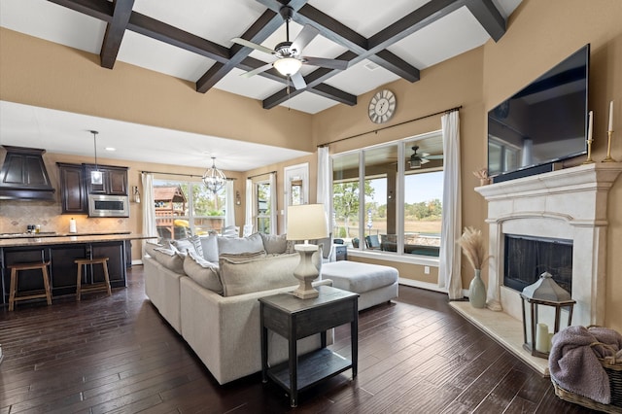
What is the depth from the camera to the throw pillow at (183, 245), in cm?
403.9
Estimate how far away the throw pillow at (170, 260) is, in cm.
309.1
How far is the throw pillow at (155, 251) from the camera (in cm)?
407.8
